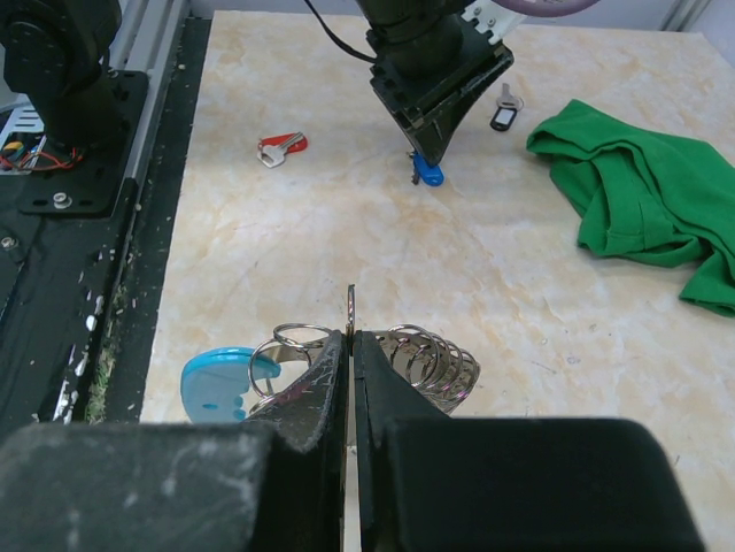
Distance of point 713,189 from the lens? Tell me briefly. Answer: From the lens, point 713,189 is about 15.2 in away.
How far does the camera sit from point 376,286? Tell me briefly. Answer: From the viewpoint of this photo, point 376,286 is 14.3 in away.
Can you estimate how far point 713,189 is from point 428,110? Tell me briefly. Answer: Going straight from point 428,110 to point 713,189 covers 10.3 in.
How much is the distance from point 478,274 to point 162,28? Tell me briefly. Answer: From point 478,274 to point 162,28 it is 19.1 in.
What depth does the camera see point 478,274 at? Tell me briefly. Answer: The depth of point 478,274 is 14.9 in.
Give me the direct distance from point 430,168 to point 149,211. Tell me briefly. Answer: The estimated distance from point 149,211 to point 430,168 is 10.3 in.
